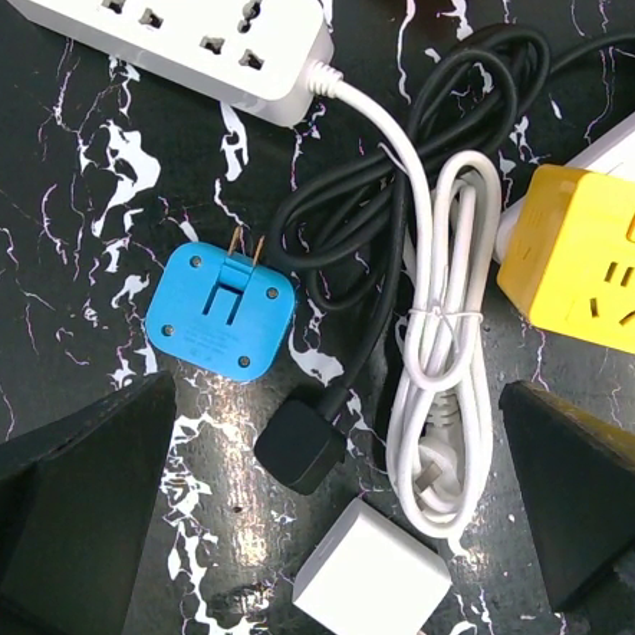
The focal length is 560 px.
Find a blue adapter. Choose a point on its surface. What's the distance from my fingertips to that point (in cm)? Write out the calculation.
Where the fingertips would meet: pixel (342, 385), depth ≈ 14.9 cm
Blue adapter: pixel (221, 312), depth ≈ 27.1 cm
Ahead = object depth − fingertip depth = 27.1 − 14.9 = 12.2 cm
Right of the fingertips ≈ -6.0 cm
Down from the fingertips ≈ -1.9 cm
Straight-line distance = √(ahead² + right² + down²) = √(12.2² + (-6.0)² + (-1.9)²) = 13.7 cm
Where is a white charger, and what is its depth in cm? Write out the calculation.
Position in the image: (369, 585)
Opposite edges: (315, 549), (432, 613)
Size in pixels = √((432 − 315)² + (613 − 549)²) = 133 px
Actual size ≈ 6.2 cm
Distance = focal length × actual size ÷ size in pixels = 560 × 6.2 ÷ 133 = 26.1 cm
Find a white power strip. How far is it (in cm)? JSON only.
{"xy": [163, 22], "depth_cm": 24.5}
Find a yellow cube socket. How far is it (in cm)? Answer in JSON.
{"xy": [614, 260], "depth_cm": 19.9}
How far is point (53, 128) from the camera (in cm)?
28.2
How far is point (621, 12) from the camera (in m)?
0.291
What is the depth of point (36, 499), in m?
0.081
